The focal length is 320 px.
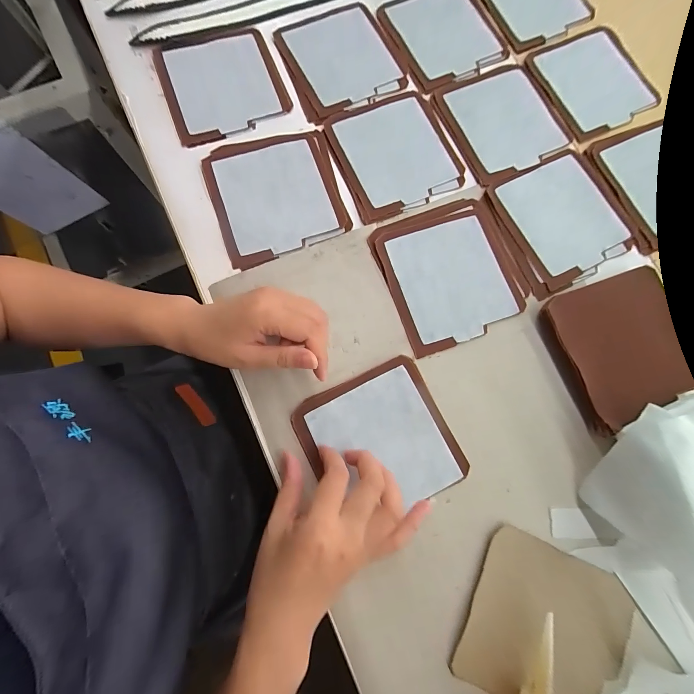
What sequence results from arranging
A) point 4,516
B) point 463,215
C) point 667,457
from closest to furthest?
point 4,516
point 667,457
point 463,215

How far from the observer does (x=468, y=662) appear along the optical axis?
0.884 ft

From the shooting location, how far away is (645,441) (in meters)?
0.259

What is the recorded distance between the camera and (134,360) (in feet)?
1.570

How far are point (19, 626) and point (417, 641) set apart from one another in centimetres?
27.0

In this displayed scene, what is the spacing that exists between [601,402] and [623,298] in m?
0.107

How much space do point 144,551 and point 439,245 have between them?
370 mm

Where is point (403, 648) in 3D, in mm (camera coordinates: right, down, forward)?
(47, 253, 272)

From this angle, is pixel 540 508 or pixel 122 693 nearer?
pixel 122 693

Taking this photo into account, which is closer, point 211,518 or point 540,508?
point 540,508

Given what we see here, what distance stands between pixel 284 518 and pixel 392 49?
526mm

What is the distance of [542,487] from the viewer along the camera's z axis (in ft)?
0.990

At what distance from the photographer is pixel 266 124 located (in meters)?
0.364

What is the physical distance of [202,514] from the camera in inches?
13.80

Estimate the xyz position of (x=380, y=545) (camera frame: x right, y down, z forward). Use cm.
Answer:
(2.5, 14.7, 24.0)

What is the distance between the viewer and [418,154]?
354 mm

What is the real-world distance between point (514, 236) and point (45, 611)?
1.500 ft

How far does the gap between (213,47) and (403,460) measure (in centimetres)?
49.6

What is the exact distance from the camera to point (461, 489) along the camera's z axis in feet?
0.987

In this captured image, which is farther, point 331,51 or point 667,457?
point 331,51

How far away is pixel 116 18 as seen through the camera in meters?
0.371

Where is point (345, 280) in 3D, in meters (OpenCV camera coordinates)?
(-0.001, -0.068, 0.332)

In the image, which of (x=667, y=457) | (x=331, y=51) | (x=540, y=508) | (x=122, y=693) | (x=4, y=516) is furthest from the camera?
(x=331, y=51)
